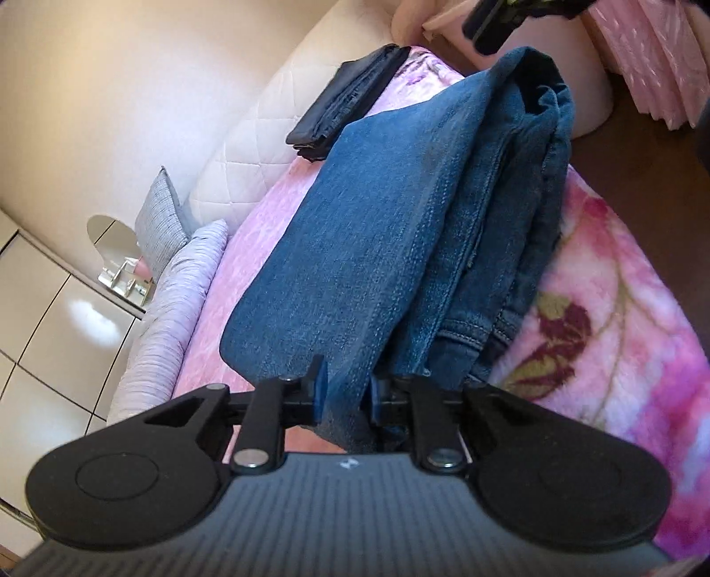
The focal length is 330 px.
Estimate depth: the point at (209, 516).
Roughly 43 millimeters from the viewpoint.

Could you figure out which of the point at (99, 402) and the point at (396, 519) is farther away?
The more distant is the point at (99, 402).

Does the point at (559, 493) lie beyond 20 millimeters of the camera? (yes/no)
yes

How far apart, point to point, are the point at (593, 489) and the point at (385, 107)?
About 619 millimeters.

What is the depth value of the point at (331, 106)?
The camera is 635 millimeters from the point at (331, 106).

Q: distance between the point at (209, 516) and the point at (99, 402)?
The distance is about 1951 millimeters.

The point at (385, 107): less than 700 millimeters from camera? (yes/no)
yes

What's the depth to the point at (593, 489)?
Looks like 41 millimeters.

